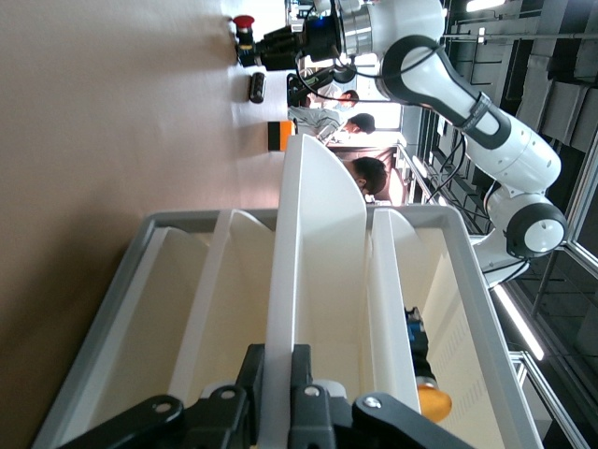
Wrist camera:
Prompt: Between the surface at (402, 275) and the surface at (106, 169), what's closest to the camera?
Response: surface at (106, 169)

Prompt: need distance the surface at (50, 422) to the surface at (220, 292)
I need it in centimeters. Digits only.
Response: 12.8

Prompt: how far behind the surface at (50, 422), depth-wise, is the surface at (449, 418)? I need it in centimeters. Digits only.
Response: 6.3

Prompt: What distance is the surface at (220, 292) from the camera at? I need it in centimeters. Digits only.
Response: 27.6

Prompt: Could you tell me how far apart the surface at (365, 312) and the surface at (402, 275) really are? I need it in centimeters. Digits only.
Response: 4.8

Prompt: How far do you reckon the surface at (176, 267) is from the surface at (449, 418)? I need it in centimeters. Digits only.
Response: 26.7

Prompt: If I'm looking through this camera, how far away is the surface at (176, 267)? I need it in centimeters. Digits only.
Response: 34.0

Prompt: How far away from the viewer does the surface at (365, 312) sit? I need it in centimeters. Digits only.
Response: 32.6

